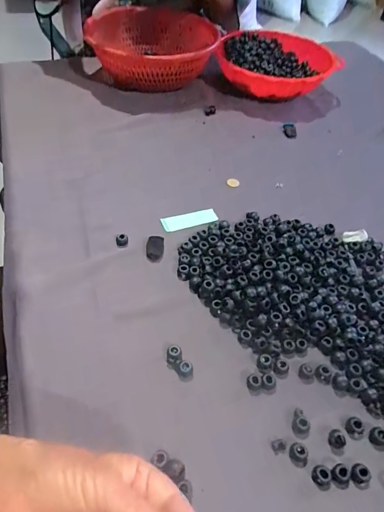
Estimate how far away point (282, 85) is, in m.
0.746
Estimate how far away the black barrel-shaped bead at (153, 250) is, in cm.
47.5
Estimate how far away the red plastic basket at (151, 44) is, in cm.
75.8
